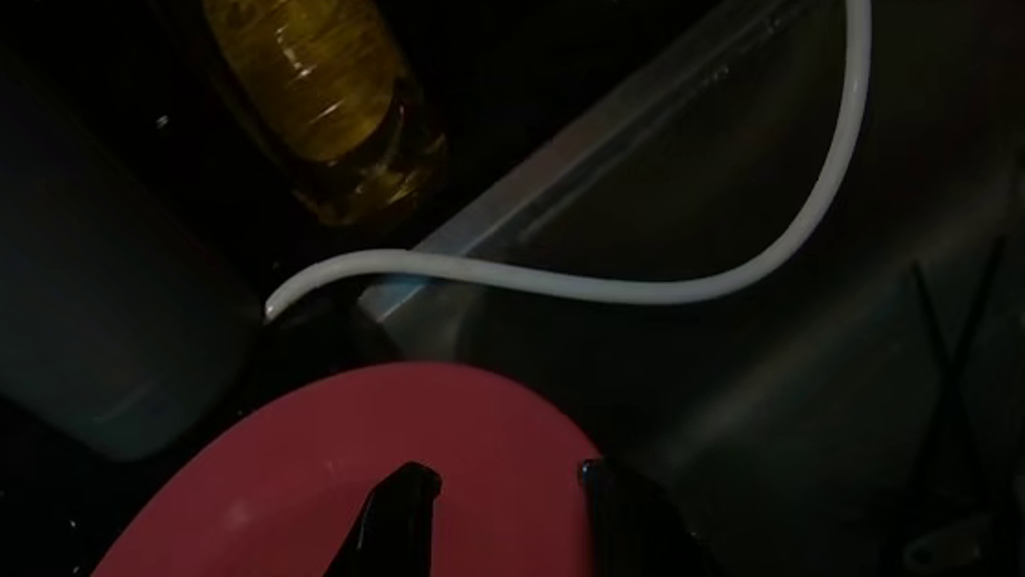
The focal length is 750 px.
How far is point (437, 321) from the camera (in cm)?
35.0
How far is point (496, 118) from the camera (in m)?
0.38
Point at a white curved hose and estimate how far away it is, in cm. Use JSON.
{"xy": [491, 273], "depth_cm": 34.6}
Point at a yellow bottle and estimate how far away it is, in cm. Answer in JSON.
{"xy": [334, 98], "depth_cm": 35.5}
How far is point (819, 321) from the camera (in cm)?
44.7
